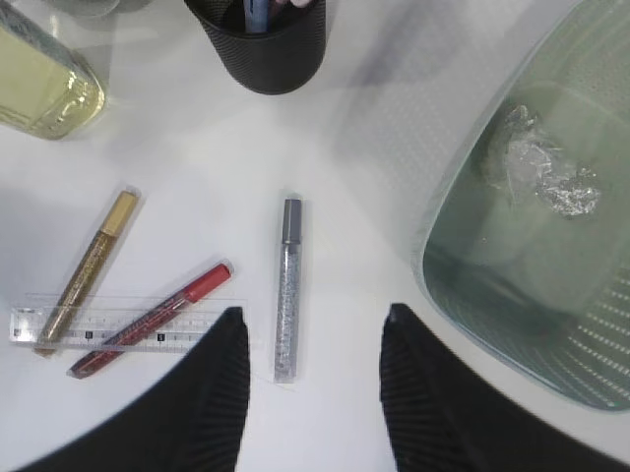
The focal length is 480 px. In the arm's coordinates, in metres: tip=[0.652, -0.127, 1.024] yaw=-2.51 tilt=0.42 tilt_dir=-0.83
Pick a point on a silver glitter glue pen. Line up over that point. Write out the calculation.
Silver glitter glue pen: at (285, 366)
Going straight down, the gripper lands at: (321, 249)
Offset right in the image ≈ -0.026 m
Offset up in the image ≈ -0.080 m
Image right, in the arm's axes = (cos(yaw), sin(yaw)) = (cos(-2.51), sin(-2.51)) = (-0.807, -0.590)
Image up, in the arm's axes = (-sin(yaw), cos(yaw)) = (0.590, -0.807)
Move = offset right · image right + offset up · image up = -0.026 · (-0.807, -0.590) + (-0.080) · (0.590, -0.807) = (-0.026, 0.080) m
Target = tip + move = (0.652, -0.127) + (-0.026, 0.080) = (0.626, -0.047) m
Length of the move = √((-0.026)² + 0.080²) = 0.084 m
Lined up already (within 0.02 m)? 0.084 ≥ 0.02, so no
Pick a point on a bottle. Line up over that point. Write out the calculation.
Bottle: at (51, 93)
Going straight down, the gripper lands at: (321, 249)
Offset right in the image ≈ -0.171 m
Offset up in the image ≈ 0.104 m
Image right, in the arm's axes = (cos(yaw), sin(yaw)) = (cos(-2.51), sin(-2.51)) = (-0.807, -0.590)
Image up, in the arm's axes = (-sin(yaw), cos(yaw)) = (0.590, -0.807)
Move = offset right · image right + offset up · image up = -0.171 · (-0.807, -0.590) + 0.104 · (0.590, -0.807) = (0.199, 0.017) m
Target = tip + move = (0.652, -0.127) + (0.199, 0.017) = (0.851, -0.110) m
Length of the move = √(0.199² + 0.017²) = 0.200 m
Lined up already (within 0.02 m)? 0.200 ≥ 0.02, so no
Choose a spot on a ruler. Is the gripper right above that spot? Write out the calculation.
Ruler: at (94, 324)
Going straight down, the gripper lands at: (321, 249)
Offset right in the image ≈ -0.162 m
Offset up in the image ≈ -0.052 m
Image right, in the arm's axes = (cos(yaw), sin(yaw)) = (cos(-2.51), sin(-2.51)) = (-0.807, -0.590)
Image up, in the arm's axes = (-sin(yaw), cos(yaw)) = (0.590, -0.807)
Move = offset right · image right + offset up · image up = -0.162 · (-0.807, -0.590) + (-0.052) · (0.590, -0.807) = (0.100, 0.138) m
Target = tip + move = (0.652, -0.127) + (0.100, 0.138) = (0.752, 0.011) m
Length of the move = √(0.100² + 0.138²) = 0.170 m
Lined up (within 0.02 m)? 0.170 ≥ 0.02, so no
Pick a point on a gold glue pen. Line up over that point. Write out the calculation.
Gold glue pen: at (80, 285)
Going straight down, the gripper lands at: (321, 249)
Offset right in the image ≈ -0.171 m
Offset up in the image ≈ -0.024 m
Image right, in the arm's axes = (cos(yaw), sin(yaw)) = (cos(-2.51), sin(-2.51)) = (-0.807, -0.590)
Image up, in the arm's axes = (-sin(yaw), cos(yaw)) = (0.590, -0.807)
Move = offset right · image right + offset up · image up = -0.171 · (-0.807, -0.590) + (-0.024) · (0.590, -0.807) = (0.124, 0.120) m
Target = tip + move = (0.652, -0.127) + (0.124, 0.120) = (0.776, -0.007) m
Length of the move = √(0.124² + 0.120²) = 0.173 m
Lined up already (within 0.02 m)? 0.173 ≥ 0.02, so no
